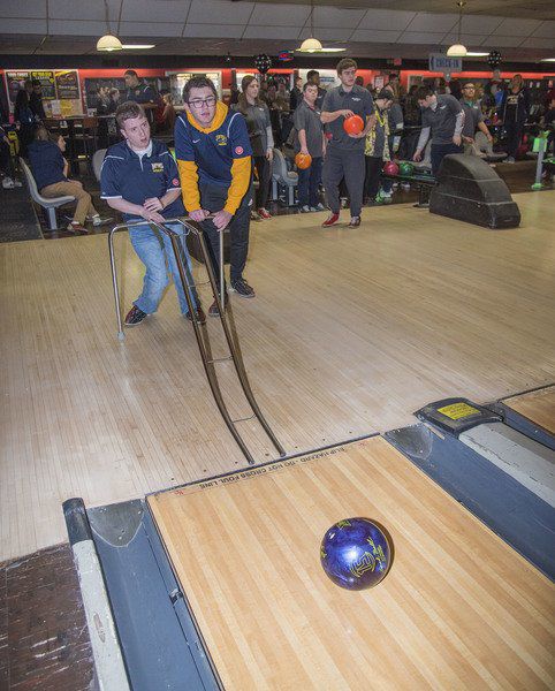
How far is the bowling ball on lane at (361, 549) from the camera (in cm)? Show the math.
Edges: (356, 516), (356, 590)
Real size: about 18.9 cm
Size in pixels = 590 - 516 = 74 px
Focal length: about 600 px
Distance = focal length * real size / size in pixels = 600 * 18.9 / 74 = 153.2 cm
